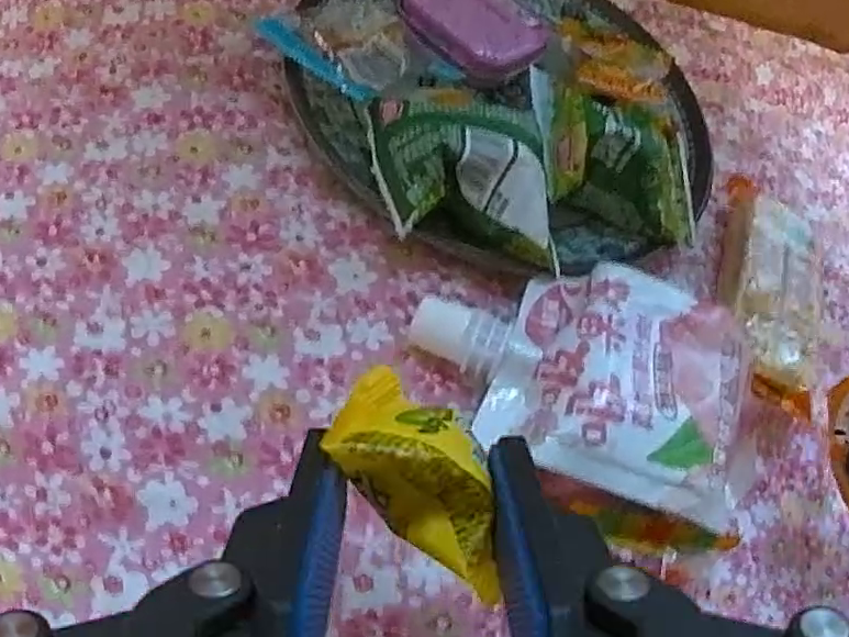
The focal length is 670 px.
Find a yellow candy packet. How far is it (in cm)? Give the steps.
Position in the image: (415, 464)
Endpoints: (389, 524), (477, 448)
Size in the image = √((477 − 389)² + (524 − 448)²) = 116 px
Real size ≈ 2.0 cm
Distance = focal length × real size / size in the image = 670 × 2.0 / 116 = 11.6 cm
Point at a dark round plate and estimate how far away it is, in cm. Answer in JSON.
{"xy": [336, 126], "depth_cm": 22.6}
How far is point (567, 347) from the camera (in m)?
0.173
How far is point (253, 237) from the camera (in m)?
0.198
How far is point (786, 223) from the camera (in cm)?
24.2
